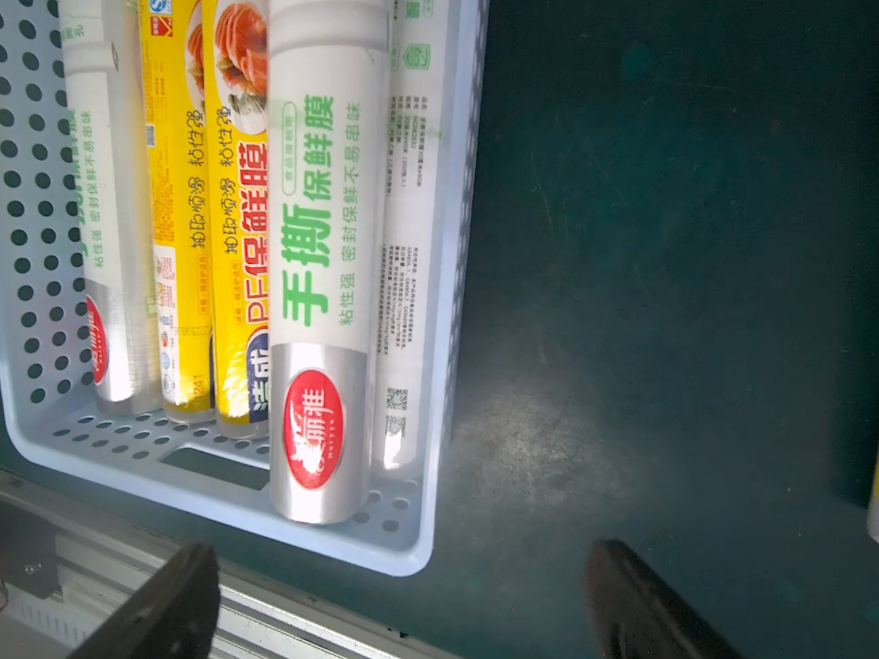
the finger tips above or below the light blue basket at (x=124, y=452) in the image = Below.
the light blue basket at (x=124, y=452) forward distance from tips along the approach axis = 134 mm.
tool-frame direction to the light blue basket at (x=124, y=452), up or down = Down.
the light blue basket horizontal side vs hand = Left.
